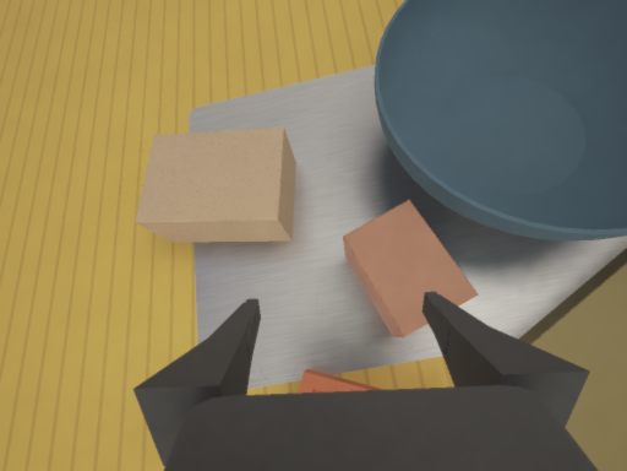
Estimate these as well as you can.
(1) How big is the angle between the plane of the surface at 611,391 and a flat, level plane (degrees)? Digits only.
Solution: 0
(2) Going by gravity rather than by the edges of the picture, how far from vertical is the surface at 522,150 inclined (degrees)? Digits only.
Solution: 90
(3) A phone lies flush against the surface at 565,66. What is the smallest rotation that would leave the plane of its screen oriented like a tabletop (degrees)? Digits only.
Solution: 32
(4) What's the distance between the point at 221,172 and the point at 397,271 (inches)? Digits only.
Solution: 5
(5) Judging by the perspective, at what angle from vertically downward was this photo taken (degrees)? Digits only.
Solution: 19
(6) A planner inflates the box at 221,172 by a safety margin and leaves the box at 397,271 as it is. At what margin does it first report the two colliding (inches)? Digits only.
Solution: 2
